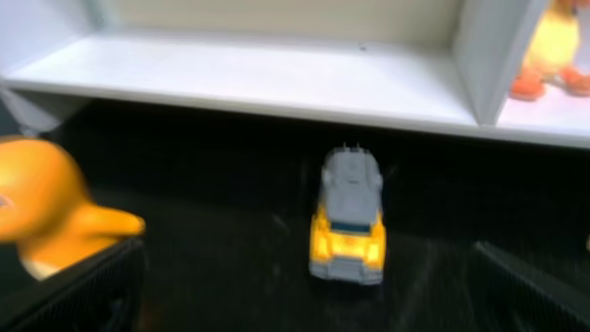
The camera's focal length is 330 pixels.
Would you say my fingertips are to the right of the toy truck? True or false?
False
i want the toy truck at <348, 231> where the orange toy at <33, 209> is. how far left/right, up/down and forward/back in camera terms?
0.202 m left / 0.025 m up / 0.058 m back
